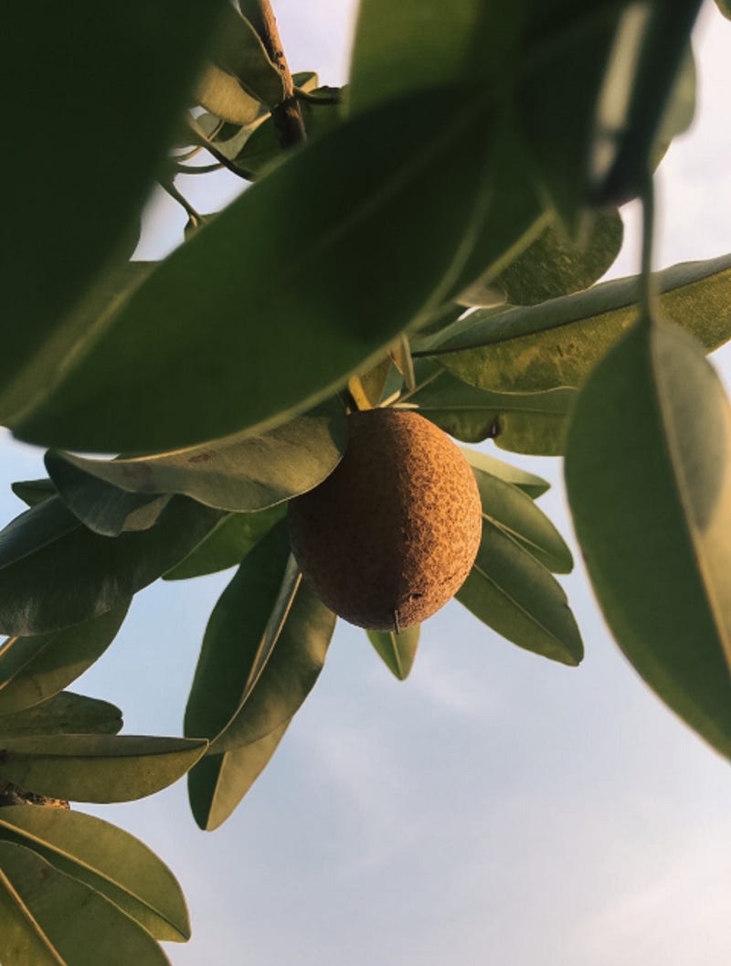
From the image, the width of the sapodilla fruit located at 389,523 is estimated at 0.054 m.
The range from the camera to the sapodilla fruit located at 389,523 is 0.469 m.
